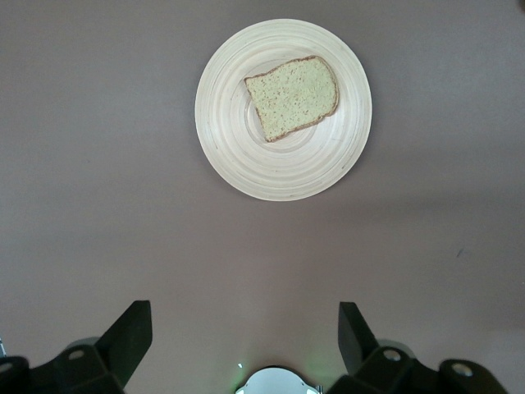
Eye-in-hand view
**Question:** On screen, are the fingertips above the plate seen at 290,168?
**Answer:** no

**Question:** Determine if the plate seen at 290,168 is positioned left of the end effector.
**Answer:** no

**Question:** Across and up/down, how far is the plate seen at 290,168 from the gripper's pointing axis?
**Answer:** right 6 cm, up 8 cm

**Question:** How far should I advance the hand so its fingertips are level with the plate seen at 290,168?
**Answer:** about 43 cm

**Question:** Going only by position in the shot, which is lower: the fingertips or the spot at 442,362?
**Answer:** the spot at 442,362

